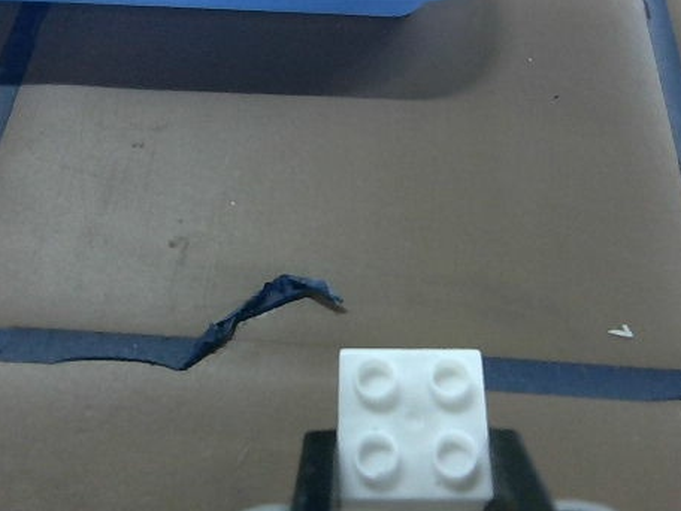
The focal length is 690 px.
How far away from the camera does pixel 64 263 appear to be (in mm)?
210

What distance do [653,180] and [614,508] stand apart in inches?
4.38

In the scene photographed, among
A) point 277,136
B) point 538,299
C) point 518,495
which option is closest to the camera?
point 518,495

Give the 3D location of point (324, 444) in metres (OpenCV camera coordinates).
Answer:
(-0.003, 0.040, 0.151)

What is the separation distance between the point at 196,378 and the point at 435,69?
0.14m

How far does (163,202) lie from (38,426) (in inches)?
2.91

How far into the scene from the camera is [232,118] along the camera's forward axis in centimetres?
23.7

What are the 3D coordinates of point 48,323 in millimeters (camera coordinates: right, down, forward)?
(-83, 19, 201)

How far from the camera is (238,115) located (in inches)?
9.33

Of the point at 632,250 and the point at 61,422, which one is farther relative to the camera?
the point at 632,250

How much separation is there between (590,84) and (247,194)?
0.13 meters

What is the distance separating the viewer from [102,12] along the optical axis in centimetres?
25.4

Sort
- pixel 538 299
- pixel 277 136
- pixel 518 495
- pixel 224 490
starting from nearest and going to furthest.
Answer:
pixel 518 495 < pixel 224 490 < pixel 538 299 < pixel 277 136

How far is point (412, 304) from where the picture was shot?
0.21m

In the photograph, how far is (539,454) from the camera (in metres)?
0.19

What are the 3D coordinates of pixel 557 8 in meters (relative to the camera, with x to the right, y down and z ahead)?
(0.087, -0.099, 0.271)

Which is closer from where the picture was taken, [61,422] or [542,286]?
[61,422]

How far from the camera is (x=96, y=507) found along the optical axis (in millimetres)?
180

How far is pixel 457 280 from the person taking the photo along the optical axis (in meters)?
0.21

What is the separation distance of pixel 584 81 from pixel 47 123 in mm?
191

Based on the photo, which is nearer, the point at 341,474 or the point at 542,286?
the point at 341,474

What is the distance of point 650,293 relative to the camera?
0.708 feet

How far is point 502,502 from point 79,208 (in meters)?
0.15
